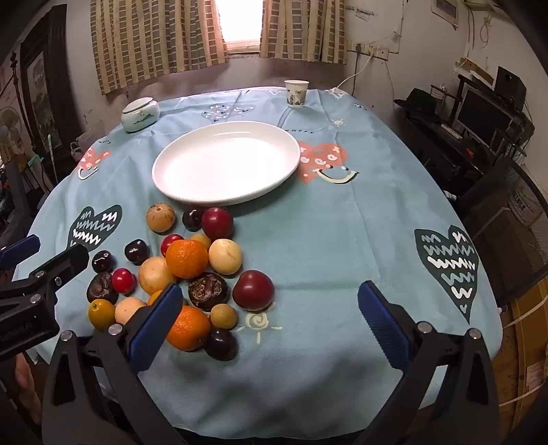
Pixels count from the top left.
* **the red plum or the lidded ceramic jar farther away:** lidded ceramic jar
* **the empty white oval plate or the paper cup farther away:** paper cup
* **estimated width of the red plum (centimeters):** 3.8
* **true distance the red plum near (253, 289) to the paper cup near (295, 93) (centimeters):** 56.9
* **est. distance the lidded ceramic jar near (139, 115) to the empty white oval plate near (191, 164) (centimeters):** 35.7
